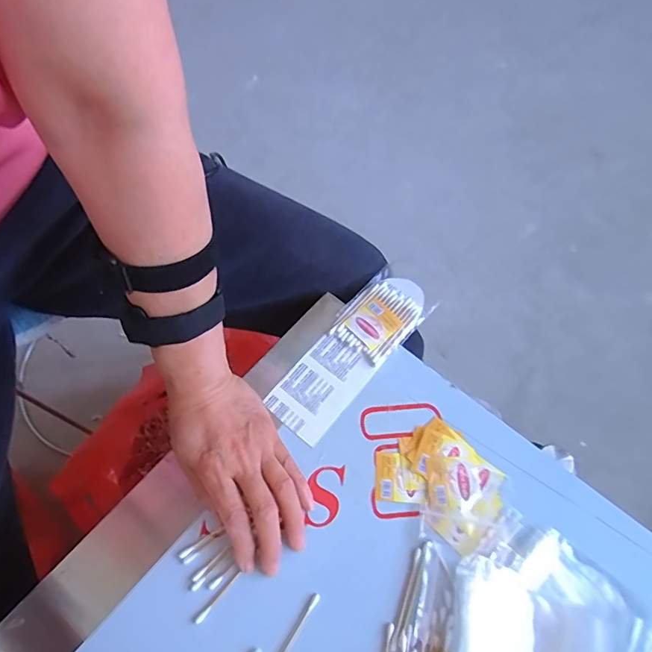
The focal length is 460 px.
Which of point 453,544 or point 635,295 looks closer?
point 453,544

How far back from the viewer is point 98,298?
0.459 m

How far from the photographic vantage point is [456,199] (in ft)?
3.671

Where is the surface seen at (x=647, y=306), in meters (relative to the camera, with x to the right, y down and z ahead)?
(0.691, -0.040, 1.008)

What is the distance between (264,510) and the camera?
32.5cm

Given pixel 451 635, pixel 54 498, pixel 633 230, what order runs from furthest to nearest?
pixel 633 230 > pixel 54 498 > pixel 451 635

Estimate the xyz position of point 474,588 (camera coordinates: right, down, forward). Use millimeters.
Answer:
(107, 190, 324)

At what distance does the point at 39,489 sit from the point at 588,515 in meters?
0.830

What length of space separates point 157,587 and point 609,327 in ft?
3.252

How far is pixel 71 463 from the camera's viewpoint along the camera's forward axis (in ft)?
1.917

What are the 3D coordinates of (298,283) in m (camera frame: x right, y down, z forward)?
(-0.028, -0.042, 0.462)

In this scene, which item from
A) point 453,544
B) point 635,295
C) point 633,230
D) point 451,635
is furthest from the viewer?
point 633,230

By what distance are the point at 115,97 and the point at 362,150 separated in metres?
1.037

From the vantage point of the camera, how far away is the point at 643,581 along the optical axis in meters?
0.347

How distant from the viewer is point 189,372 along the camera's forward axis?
1.127 feet

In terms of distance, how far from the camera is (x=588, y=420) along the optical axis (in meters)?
0.899

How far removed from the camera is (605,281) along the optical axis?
3.395 ft

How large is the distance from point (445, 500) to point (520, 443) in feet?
0.276

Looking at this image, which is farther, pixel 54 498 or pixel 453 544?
pixel 54 498

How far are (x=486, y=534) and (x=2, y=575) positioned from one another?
0.471 m

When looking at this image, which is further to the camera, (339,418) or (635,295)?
(635,295)

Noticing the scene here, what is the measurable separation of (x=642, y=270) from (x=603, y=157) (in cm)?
38.4

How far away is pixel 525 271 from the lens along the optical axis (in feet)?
3.444
